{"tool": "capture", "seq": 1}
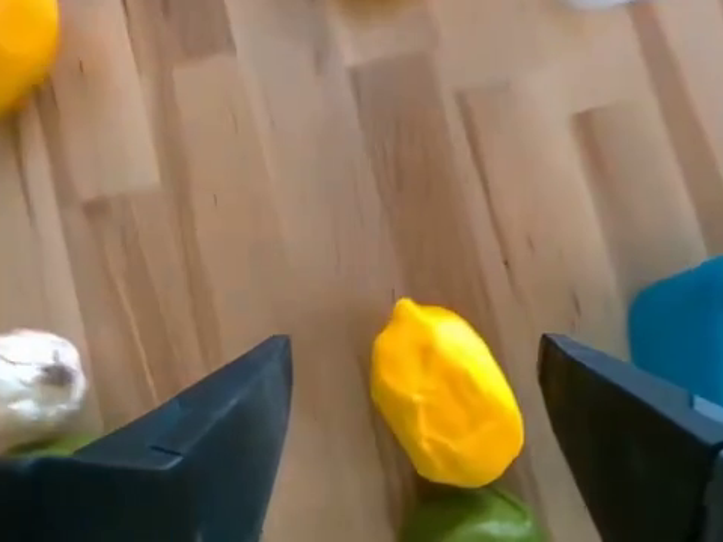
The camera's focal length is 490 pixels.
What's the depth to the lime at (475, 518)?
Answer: roughly 6.6in
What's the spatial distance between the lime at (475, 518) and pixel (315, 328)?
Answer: roughly 3.6in
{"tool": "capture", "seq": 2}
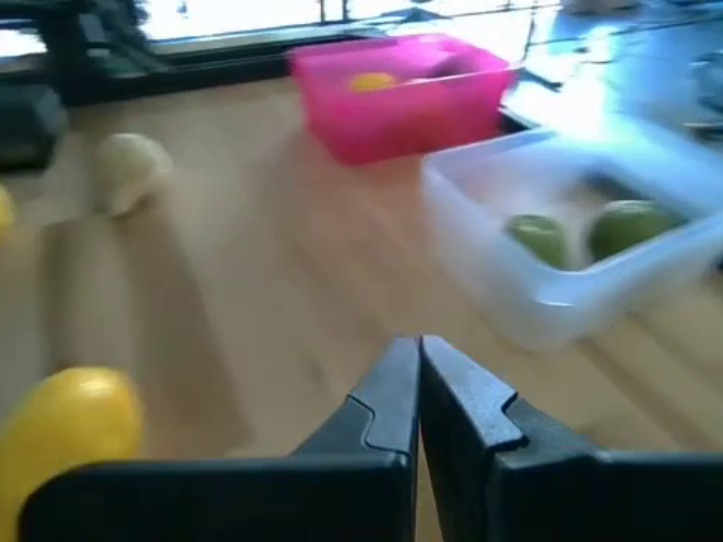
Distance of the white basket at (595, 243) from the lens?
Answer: roughly 11.9in
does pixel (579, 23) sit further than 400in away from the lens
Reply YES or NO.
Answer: NO
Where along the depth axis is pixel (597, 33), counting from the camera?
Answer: roughly 145.4in
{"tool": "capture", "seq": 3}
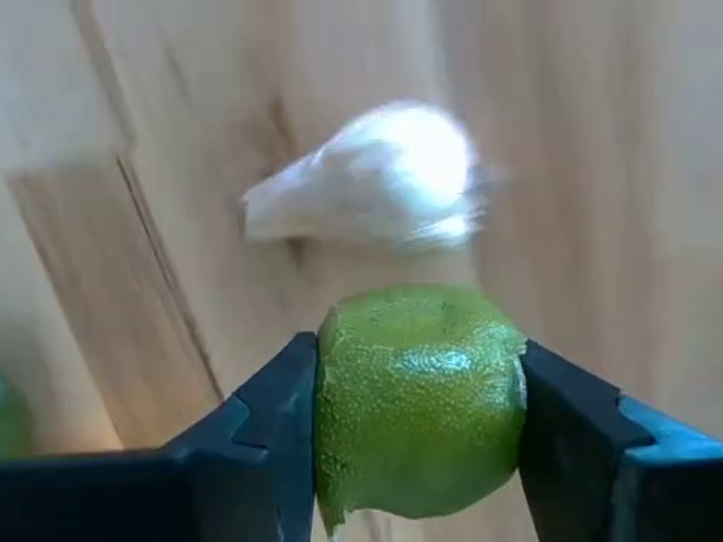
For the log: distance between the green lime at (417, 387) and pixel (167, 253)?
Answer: roughly 3.9in
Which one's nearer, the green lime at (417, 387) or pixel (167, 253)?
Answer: the green lime at (417, 387)
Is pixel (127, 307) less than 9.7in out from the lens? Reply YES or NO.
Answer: YES
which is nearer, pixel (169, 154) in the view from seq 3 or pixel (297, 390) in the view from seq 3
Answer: pixel (297, 390) in the view from seq 3
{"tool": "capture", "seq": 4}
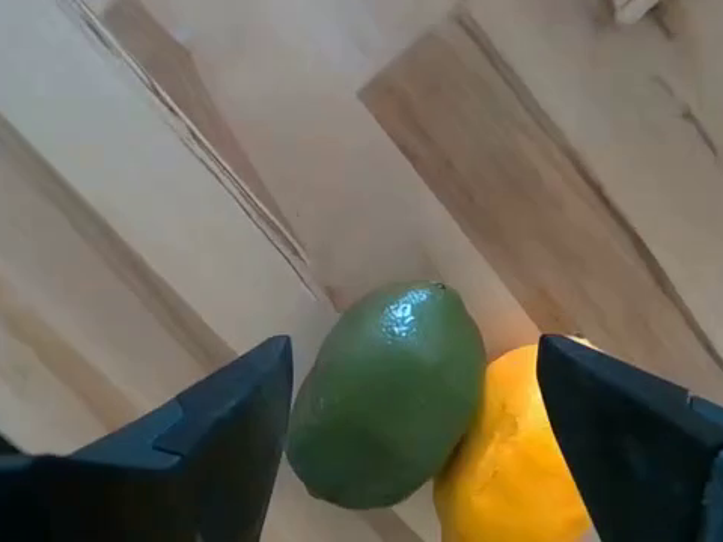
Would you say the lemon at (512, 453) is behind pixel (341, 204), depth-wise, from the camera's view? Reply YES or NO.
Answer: NO
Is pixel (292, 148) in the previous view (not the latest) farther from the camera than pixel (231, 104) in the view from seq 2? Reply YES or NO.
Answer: NO
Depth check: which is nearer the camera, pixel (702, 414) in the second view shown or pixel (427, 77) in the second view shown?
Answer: pixel (702, 414) in the second view shown
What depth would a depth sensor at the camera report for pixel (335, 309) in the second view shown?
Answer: roughly 11.5in
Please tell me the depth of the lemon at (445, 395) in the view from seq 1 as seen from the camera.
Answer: roughly 6.3in
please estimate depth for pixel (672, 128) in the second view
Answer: roughly 98.2in
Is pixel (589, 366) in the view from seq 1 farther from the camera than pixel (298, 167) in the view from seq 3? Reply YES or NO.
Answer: NO
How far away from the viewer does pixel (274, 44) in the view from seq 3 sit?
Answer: roughly 5.2in
